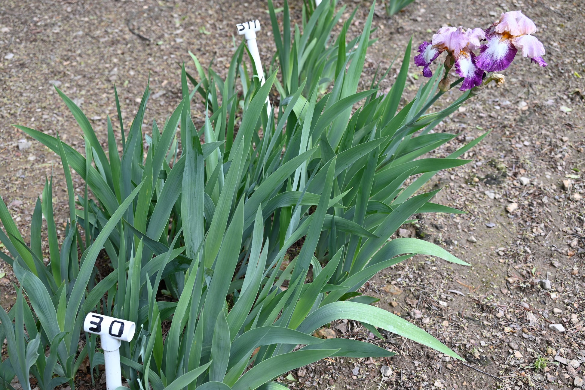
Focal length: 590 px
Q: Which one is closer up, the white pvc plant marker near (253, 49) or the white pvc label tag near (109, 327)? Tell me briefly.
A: Closer: the white pvc label tag
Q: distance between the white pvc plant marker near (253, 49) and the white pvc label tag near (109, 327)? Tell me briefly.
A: They're about 0.784m apart.
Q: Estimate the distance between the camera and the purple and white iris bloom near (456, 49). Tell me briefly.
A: The depth is 0.911m.
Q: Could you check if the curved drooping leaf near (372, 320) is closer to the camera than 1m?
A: yes
